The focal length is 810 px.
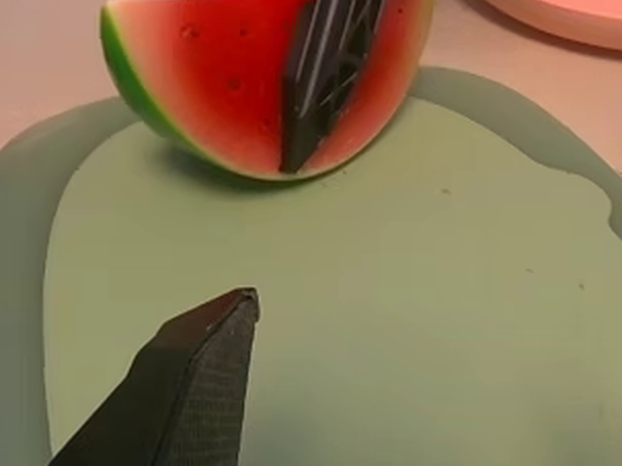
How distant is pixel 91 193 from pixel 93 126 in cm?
4.3

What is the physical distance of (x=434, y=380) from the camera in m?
0.211

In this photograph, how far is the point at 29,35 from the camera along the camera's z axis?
0.361m

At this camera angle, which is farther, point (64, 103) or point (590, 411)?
point (64, 103)

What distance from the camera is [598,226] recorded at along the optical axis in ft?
0.856

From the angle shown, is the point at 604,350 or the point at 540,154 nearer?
the point at 604,350

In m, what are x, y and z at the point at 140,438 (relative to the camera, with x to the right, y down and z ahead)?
(-0.018, 0.023, 0.091)

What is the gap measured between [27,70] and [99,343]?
159 millimetres

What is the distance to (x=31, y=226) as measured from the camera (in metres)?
0.257

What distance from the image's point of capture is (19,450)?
0.195 m

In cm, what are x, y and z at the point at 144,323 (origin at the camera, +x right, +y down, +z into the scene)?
(-4.4, 2.5, 22.6)

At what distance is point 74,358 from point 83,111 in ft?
0.399

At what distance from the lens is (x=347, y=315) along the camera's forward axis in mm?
229

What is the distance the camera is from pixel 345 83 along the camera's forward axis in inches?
10.69

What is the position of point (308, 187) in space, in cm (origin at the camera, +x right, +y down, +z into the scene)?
(0.0, -1.5, 27.4)

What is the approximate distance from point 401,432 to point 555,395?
0.043m

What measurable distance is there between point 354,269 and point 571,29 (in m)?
0.189

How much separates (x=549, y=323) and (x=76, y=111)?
187 mm

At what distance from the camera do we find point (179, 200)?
267mm

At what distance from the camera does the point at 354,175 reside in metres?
0.279
